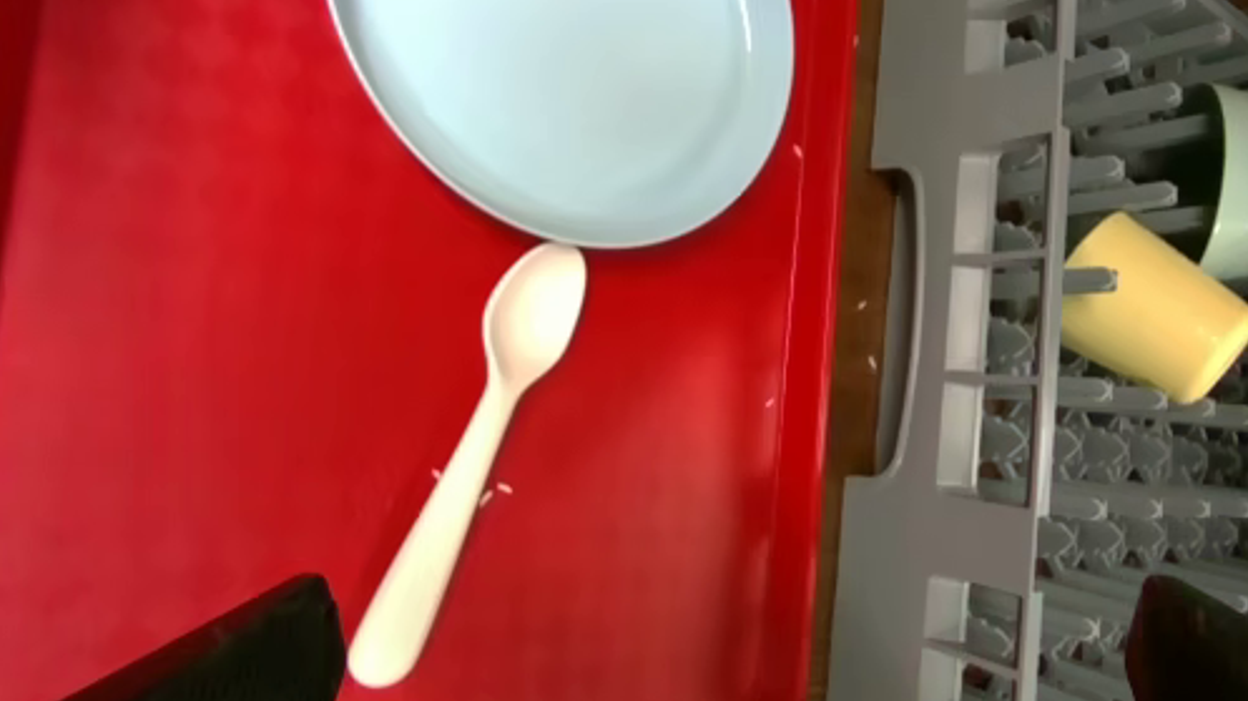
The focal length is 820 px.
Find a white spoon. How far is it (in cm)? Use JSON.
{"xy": [536, 300], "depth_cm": 29.2}
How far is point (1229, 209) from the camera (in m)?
0.422
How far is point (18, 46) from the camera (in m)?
0.215
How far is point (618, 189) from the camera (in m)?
0.320
